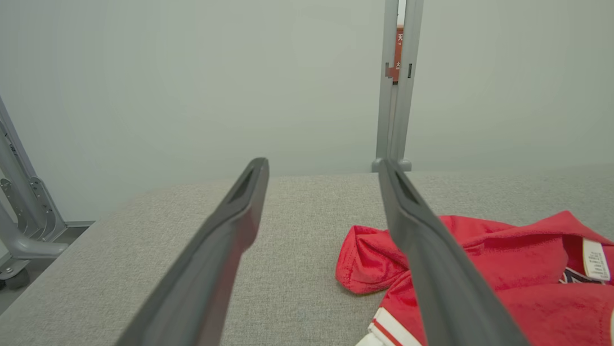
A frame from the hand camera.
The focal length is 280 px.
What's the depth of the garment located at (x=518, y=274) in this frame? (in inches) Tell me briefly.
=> Measured from the camera, the garment located at (x=518, y=274) is 8.2 in away.
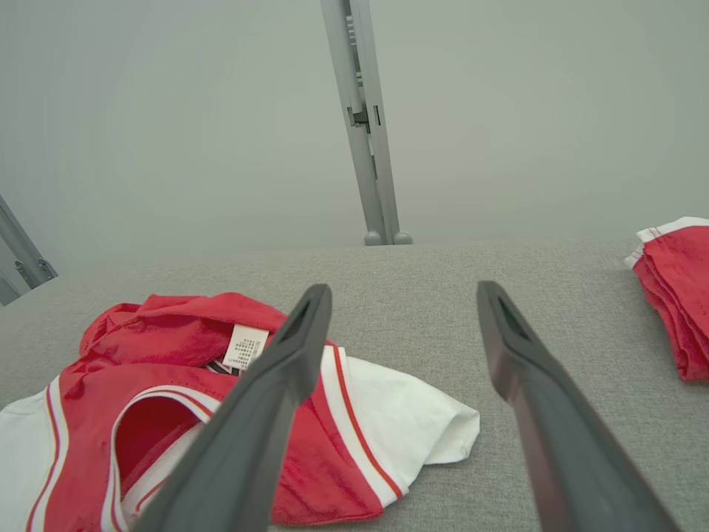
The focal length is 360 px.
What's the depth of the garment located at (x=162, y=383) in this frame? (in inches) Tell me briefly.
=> Measured from the camera, the garment located at (x=162, y=383) is 10.4 in away.
